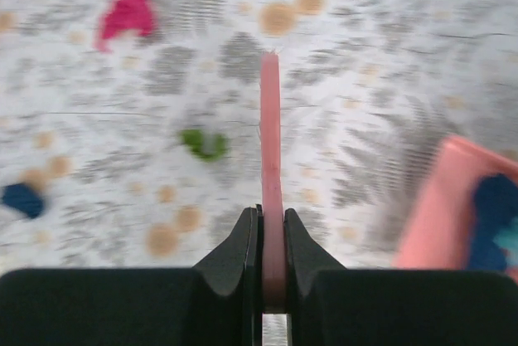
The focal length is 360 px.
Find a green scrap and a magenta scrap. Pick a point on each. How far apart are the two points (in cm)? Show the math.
Green scrap: at (199, 140), depth: about 41.2 cm
Magenta scrap: at (125, 14), depth: about 42.8 cm
Gap in the image plane: about 18.0 cm
Depth gap = 42.8 - 41.2 = 1.6 cm
Distance = sqrt(gap in the image plane^2 + depth gap^2) = sqrt(18.0^2 + 1.6^2) = 18.1 cm
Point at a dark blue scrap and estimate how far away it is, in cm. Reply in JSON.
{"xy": [21, 199], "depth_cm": 42.5}
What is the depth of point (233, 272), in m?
0.08
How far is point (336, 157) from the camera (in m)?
0.39
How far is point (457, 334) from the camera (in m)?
0.03
